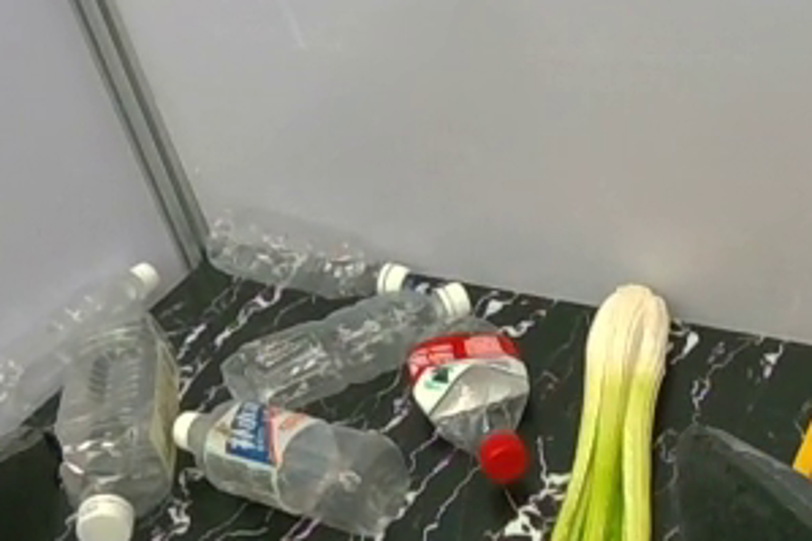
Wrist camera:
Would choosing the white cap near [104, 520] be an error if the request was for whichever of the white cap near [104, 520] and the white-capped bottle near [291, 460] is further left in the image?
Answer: no
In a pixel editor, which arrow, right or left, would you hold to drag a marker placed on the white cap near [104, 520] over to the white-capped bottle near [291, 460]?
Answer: right
